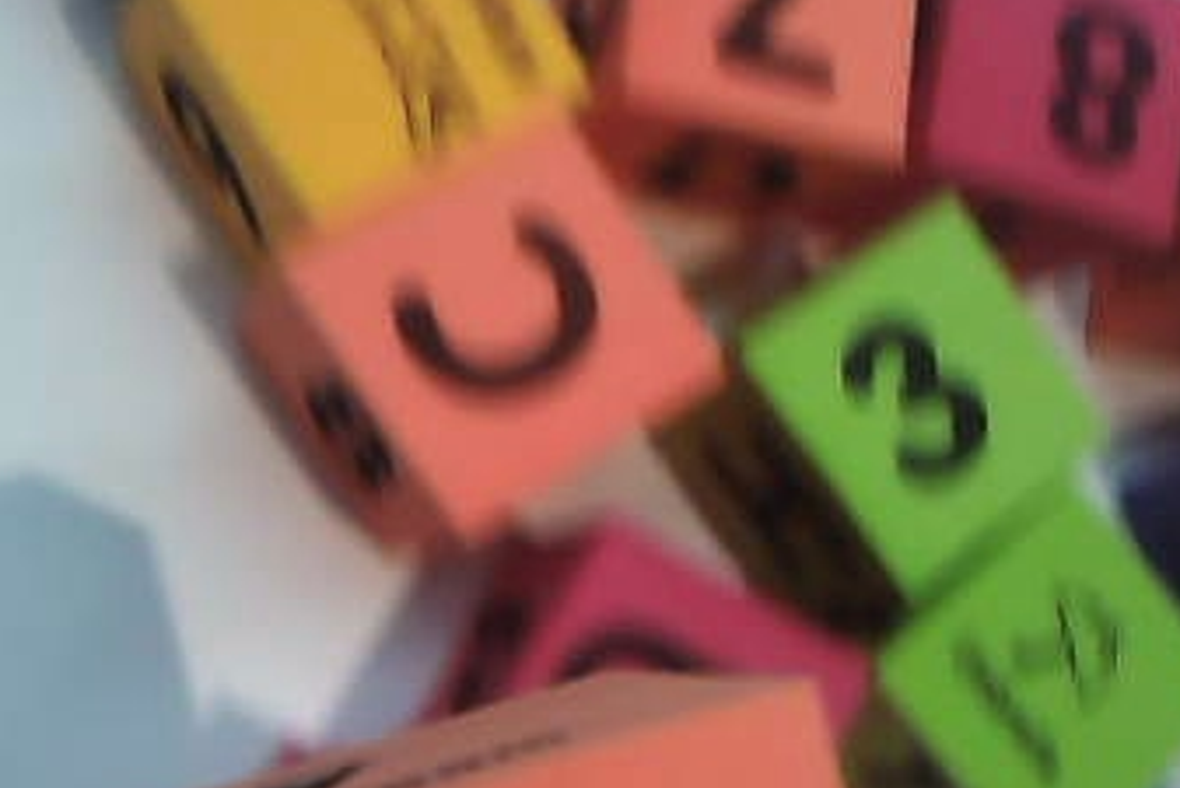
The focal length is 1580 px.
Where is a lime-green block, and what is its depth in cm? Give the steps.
Position in the image: (905, 365)
Opposite edges: (839, 267), (1011, 519)
Span in the image = √((1011 − 839)² + (519 − 267)²) = 305 px
Physical span ≈ 5.0 cm
Distance from the camera = focal length × physical span / span in the image = 1580 × 5.0 / 305 = 25.9 cm
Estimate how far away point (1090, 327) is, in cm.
32.8
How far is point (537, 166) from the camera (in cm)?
23.6
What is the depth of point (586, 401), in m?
0.234
